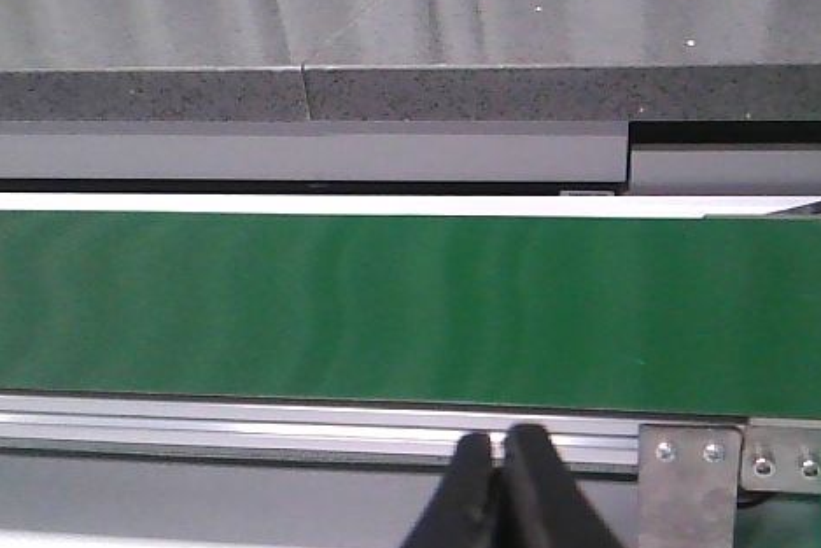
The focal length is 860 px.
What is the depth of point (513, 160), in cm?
61.2
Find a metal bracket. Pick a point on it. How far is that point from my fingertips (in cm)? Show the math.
Where the fingertips would meet: at (517, 496), depth ~ 11.7 cm
Metal bracket: at (685, 463), depth ~ 29.4 cm
Ahead = object depth - fingertip depth = 29.4 - 11.7 = 17.7 cm
Right of the fingertips ~ 6.2 cm
Down from the fingertips ~ 3.7 cm
Distance = sqrt(ahead**2 + right**2 + down**2) = sqrt(17.7**2 + 6.2**2 + 3.7**2) = 19.1 cm
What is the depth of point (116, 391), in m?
0.316
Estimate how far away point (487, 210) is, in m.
0.597
